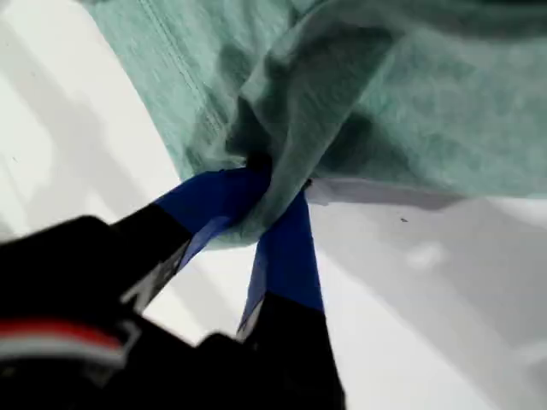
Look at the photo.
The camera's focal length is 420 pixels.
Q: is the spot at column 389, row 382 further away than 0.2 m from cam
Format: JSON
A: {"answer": false}
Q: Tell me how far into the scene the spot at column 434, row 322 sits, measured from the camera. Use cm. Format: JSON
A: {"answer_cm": 14.2}
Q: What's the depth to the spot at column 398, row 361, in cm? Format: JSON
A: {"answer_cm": 15.5}
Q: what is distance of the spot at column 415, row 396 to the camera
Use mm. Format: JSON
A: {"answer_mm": 157}
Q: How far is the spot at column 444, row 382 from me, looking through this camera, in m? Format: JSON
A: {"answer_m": 0.149}
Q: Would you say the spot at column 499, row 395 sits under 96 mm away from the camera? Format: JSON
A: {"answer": false}
